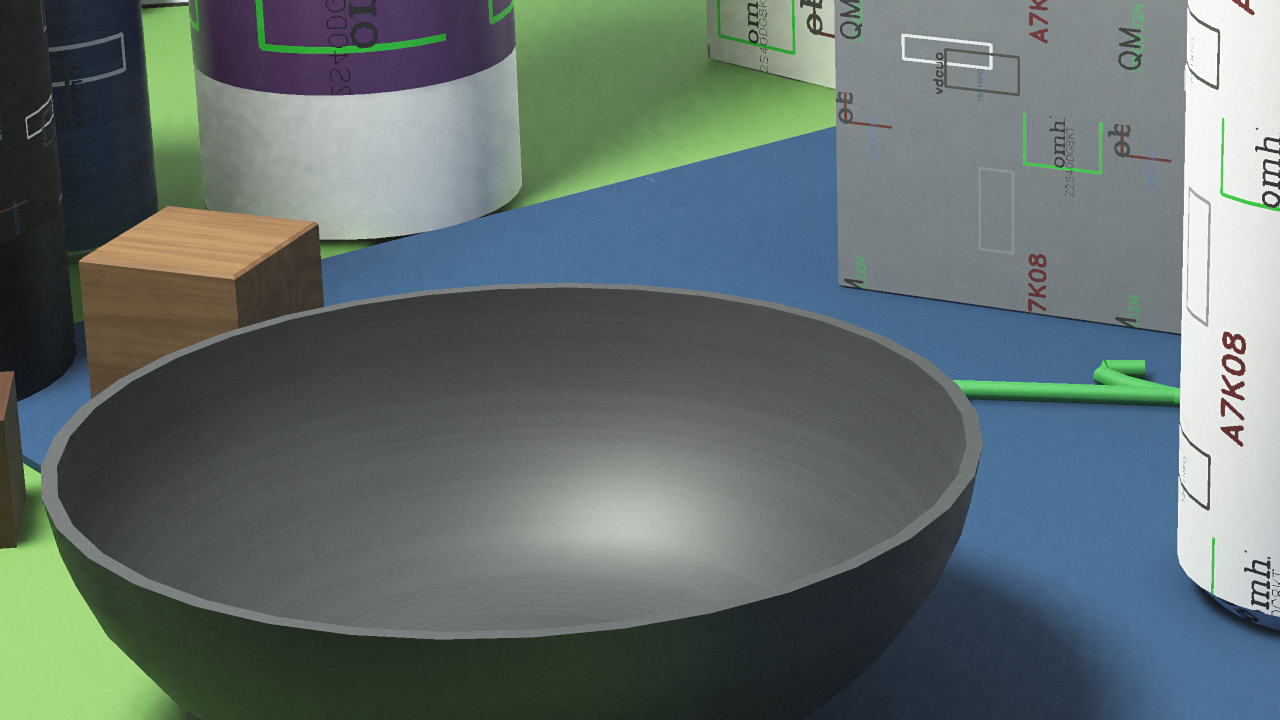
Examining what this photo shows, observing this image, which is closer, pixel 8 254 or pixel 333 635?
pixel 333 635

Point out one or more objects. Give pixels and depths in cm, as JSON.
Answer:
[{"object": "bowl", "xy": [516, 507], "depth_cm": 77.3}]

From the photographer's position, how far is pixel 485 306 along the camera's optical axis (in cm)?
78.0

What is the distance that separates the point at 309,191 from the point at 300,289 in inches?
4.68

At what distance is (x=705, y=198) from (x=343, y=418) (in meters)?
0.259

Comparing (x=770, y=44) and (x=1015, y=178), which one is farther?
(x=770, y=44)

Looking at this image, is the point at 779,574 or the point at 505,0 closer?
the point at 779,574

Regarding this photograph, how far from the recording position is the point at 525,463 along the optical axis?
0.777 m

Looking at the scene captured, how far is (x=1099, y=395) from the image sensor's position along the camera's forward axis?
85.8 centimetres

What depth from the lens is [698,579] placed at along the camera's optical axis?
75.4 cm

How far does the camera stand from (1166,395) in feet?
2.804

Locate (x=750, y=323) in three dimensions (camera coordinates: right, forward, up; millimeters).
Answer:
(23, 767, 8)

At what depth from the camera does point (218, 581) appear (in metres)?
0.737

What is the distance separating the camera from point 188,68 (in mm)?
1156

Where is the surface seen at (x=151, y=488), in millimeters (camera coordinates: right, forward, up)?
(-97, 736, -25)

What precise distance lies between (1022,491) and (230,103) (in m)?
0.279

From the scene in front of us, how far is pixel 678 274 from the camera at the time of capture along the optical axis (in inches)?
37.57
